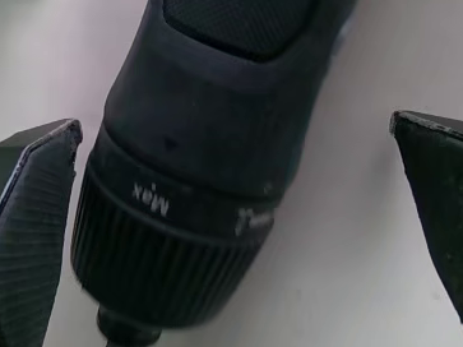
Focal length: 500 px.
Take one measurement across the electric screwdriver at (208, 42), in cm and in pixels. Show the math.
Actual size ≈ 3.4 cm
Edges: (143, 17), (321, 87)
Size in the image = √((321 - 143)² + (87 - 17)²) = 191 px
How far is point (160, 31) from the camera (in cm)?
8.6
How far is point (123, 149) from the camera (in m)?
0.089
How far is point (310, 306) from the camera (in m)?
0.108
